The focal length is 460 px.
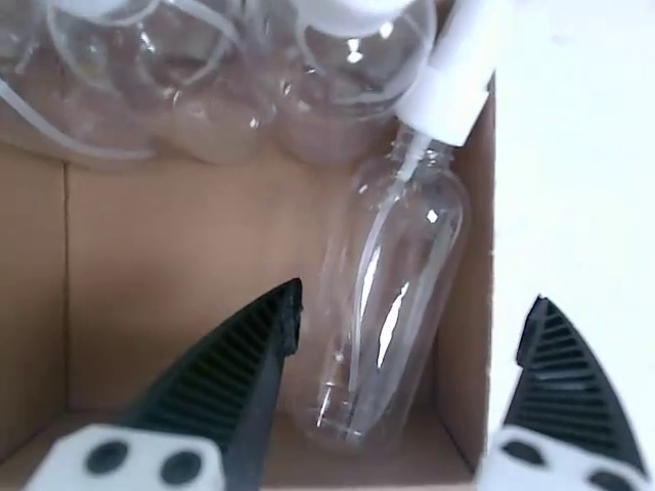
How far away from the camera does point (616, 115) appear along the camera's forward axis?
0.20 metres

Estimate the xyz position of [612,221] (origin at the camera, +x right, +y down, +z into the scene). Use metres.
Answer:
(0.125, -0.008, 0.201)

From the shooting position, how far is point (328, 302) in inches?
7.67

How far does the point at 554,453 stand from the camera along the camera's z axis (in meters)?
0.07

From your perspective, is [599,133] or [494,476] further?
[599,133]

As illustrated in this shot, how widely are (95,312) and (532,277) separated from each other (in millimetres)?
186

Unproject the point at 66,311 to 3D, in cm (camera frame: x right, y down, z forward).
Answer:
(-10.7, 3.0, 19.5)

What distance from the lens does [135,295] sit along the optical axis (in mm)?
196

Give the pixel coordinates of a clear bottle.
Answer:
[394,306]

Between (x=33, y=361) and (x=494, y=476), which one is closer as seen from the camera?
(x=494, y=476)

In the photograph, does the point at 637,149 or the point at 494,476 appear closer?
the point at 494,476

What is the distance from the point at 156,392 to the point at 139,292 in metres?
0.11

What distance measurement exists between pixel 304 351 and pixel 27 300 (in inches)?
4.22

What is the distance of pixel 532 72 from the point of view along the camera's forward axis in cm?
20.0

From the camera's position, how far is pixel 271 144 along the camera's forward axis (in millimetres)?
196

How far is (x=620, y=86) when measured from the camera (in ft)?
0.66

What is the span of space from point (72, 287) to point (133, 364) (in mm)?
41

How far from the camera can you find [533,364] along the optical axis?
0.10 meters
